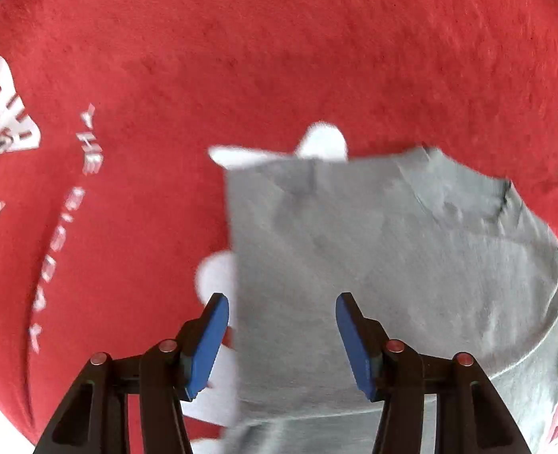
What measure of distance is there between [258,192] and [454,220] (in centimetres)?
20.1

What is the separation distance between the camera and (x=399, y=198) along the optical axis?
0.208 m

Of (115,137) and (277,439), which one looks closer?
(277,439)

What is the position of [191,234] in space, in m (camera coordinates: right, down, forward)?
(-0.076, 0.006, 0.202)

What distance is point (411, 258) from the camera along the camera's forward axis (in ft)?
0.624

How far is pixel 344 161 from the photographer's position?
8.19 inches

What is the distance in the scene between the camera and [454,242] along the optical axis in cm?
19.7

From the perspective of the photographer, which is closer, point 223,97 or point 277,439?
point 277,439

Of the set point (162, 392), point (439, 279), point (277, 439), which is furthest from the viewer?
point (439, 279)

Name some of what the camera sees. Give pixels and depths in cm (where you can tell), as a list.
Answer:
- grey garment (380, 250): 19.3 cm
- red mat (240, 62)

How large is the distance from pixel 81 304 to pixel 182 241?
135 mm

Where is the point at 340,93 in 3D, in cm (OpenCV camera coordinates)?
(5.5, -11.9, 18.9)

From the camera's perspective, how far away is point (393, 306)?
174 millimetres

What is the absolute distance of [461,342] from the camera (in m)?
0.158

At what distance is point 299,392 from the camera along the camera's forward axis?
148mm

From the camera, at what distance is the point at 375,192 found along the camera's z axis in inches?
8.32

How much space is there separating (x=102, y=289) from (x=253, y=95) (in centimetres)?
22.8

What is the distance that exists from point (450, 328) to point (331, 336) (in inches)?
4.49
